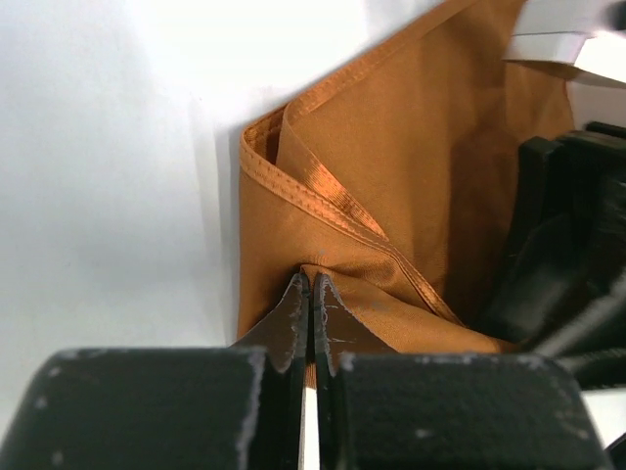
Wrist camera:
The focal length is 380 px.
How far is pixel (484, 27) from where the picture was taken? 206 millimetres
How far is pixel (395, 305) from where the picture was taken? 178 millimetres
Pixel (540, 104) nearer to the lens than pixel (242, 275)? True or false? false
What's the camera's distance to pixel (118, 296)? 141 millimetres
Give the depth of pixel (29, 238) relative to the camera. 126 millimetres
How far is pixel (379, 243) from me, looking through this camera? 177 millimetres
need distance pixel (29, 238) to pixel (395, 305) 145 millimetres
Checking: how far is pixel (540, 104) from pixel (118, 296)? 250 millimetres
